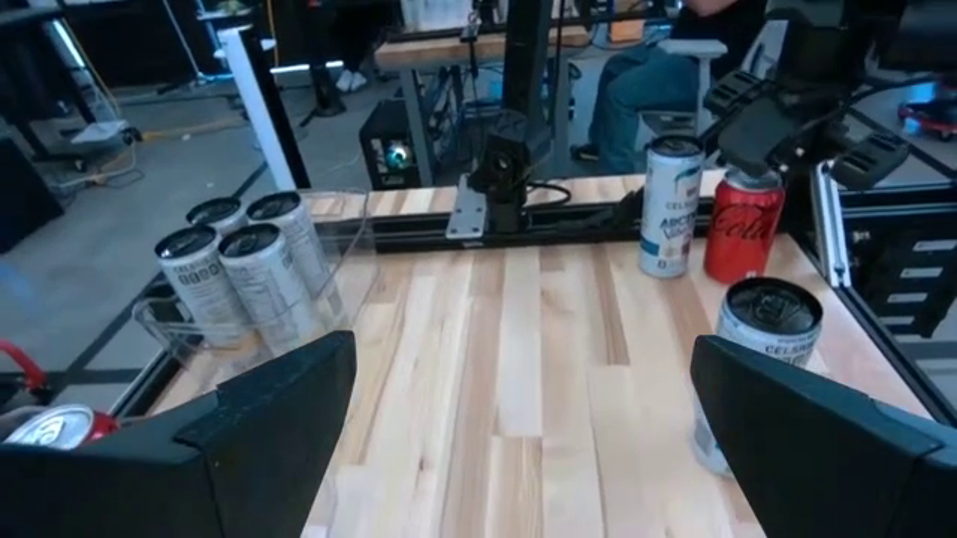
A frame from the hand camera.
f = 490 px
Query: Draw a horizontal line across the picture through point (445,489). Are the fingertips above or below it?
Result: In the picture, the fingertips are above point (445,489).
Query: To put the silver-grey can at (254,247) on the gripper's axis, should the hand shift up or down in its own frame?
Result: Move the gripper down.
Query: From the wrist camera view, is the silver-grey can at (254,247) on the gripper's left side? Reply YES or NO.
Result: YES
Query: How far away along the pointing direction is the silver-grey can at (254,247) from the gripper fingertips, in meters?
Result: Around 0.309 m forward.
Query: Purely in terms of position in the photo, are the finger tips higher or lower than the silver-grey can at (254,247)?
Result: In the photo, the finger tips appear lower than the silver-grey can at (254,247).
